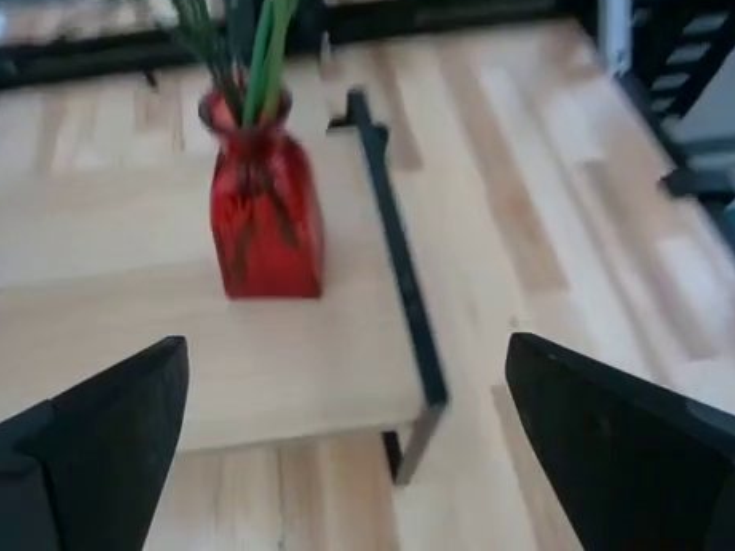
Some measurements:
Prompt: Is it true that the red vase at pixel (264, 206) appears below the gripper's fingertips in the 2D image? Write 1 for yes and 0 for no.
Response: 0.

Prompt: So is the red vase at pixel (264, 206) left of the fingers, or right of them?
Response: That's left.

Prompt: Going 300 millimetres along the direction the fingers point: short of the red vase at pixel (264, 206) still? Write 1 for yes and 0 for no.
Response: 0

